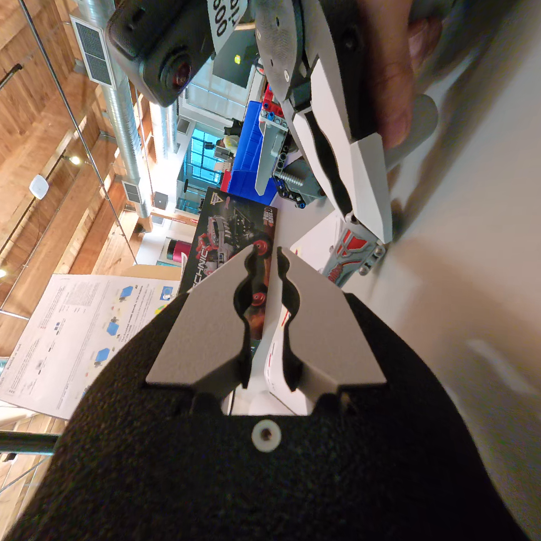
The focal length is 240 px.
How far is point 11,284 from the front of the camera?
3446mm

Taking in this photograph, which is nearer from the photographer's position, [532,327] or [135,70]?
[532,327]

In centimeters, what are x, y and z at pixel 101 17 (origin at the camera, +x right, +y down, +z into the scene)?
(-194.4, -291.2, 275.5)

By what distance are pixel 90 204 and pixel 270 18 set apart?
5.468 m

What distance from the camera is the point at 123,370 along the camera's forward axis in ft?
0.217

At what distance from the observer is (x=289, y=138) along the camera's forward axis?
0.246 metres

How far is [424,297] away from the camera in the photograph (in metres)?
0.121

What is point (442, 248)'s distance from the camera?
11.9cm

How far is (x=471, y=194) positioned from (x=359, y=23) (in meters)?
0.088

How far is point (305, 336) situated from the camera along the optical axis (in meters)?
0.077

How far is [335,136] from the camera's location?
0.128 meters

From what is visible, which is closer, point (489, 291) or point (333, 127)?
point (489, 291)

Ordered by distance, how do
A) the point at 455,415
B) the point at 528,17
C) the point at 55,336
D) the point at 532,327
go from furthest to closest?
1. the point at 55,336
2. the point at 528,17
3. the point at 532,327
4. the point at 455,415

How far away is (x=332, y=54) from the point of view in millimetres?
102

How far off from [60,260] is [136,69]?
16.581 feet

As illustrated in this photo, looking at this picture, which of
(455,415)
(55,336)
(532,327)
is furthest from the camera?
(55,336)

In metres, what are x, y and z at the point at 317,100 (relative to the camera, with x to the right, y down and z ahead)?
(0.026, -0.091, 0.128)

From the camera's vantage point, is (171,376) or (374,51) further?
(374,51)

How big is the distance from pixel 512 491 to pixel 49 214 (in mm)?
5447

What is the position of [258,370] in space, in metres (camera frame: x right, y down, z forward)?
(-0.018, 0.151, 0.354)

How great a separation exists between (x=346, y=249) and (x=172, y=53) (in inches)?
5.64

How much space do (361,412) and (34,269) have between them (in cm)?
516.1

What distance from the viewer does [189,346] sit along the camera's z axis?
0.241 ft
